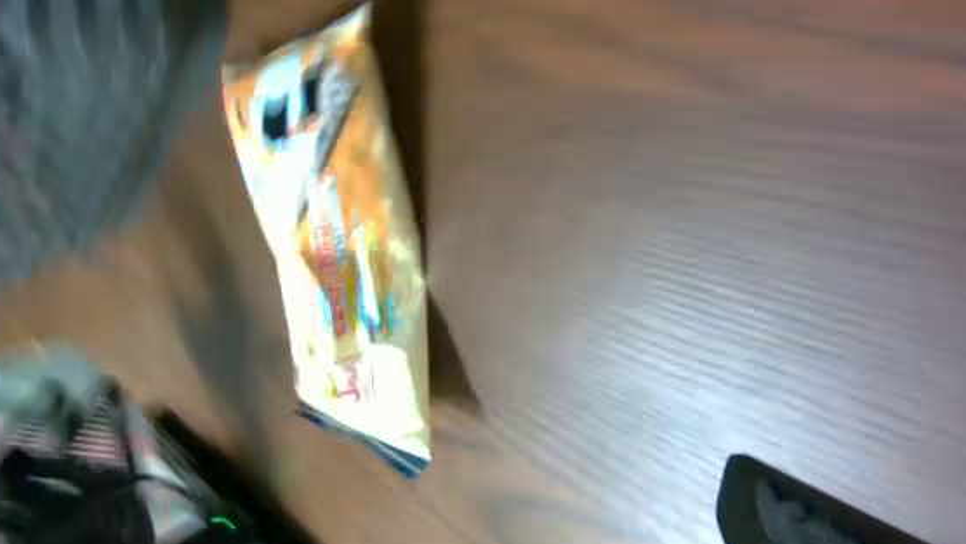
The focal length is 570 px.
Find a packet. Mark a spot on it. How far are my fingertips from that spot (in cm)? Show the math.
Where the fingertips would meet: at (414, 517), depth ≈ 9.5 cm
Packet: at (303, 96), depth ≈ 23.7 cm
Ahead = object depth − fingertip depth = 23.7 − 9.5 = 14.2 cm
Right of the fingertips ≈ -4.7 cm
Down from the fingertips ≈ -12.5 cm
Straight-line distance = √(ahead² + right² + down²) = √(14.2² + (-4.7)² + (-12.5)²) = 19.5 cm
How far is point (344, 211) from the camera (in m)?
0.252
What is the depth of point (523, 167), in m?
0.231
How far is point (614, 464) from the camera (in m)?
0.242
